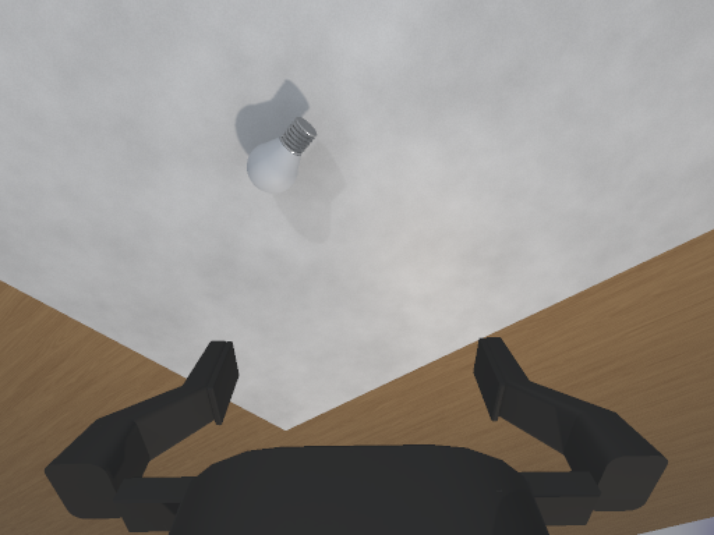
What's the range from the camera to point column 403, row 16?
[A] 183 mm [B] 392 mm
Answer:
A
Report the depth difference of point column 448, row 270 with respect to the bulb @ column 279, row 158.
[A] 50 mm [B] 30 mm [C] 84 mm [D] 18 mm
Answer:
C
What's the range from the camera to point column 241, row 0?
[A] 177 mm [B] 90 mm
Answer:
A
Find the distance between point column 460, row 283 and the camera.
[A] 493 mm [B] 293 mm
Answer:
B
what depth is point column 402, row 165 at
[A] 397 mm [B] 134 mm [C] 231 mm
Answer:
C
Give me the depth of point column 204, row 312.
[A] 186 mm [B] 489 mm [C] 792 mm [D] 302 mm
Answer:
D
Is point column 569, row 14 nearer than 310 mm to the camera or not?
[A] No [B] Yes
Answer:
B
